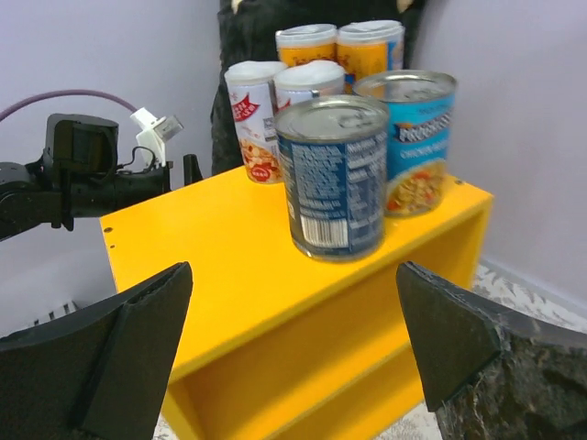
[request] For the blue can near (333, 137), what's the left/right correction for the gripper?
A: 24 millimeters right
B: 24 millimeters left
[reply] A
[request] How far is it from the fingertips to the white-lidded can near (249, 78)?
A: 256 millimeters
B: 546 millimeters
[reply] A
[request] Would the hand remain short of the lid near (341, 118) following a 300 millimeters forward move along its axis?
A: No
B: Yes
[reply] A
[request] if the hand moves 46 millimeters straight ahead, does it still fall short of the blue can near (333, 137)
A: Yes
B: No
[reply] A
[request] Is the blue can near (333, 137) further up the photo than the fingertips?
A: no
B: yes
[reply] B
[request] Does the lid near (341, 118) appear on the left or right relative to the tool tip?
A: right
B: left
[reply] A
